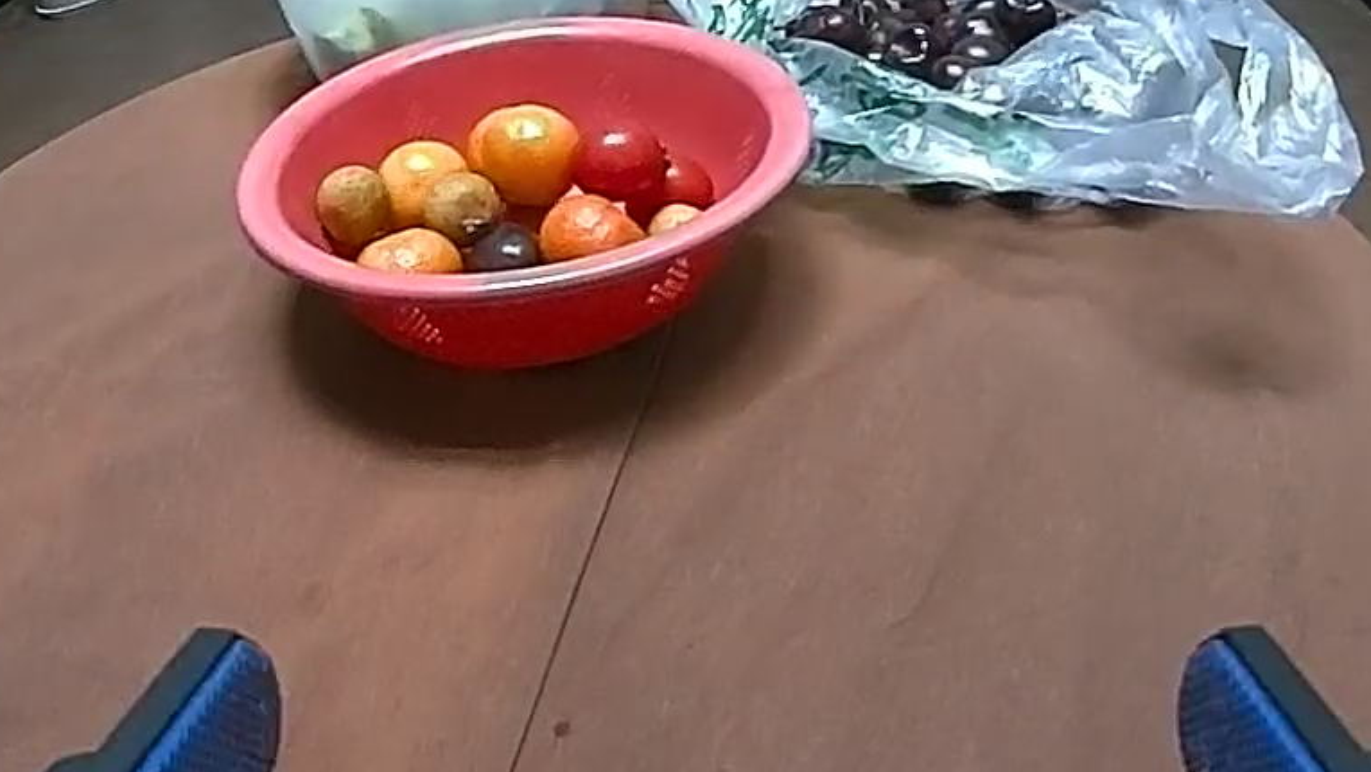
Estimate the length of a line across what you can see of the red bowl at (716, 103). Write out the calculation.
Actual span ≈ 17.6 cm
Edge pixels: (253, 246), (810, 141)
Apparent span = √((810 - 253)² + (246 - 141)²) = 567 px
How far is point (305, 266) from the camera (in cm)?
30.0
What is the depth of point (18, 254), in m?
0.42
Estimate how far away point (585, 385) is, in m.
0.34
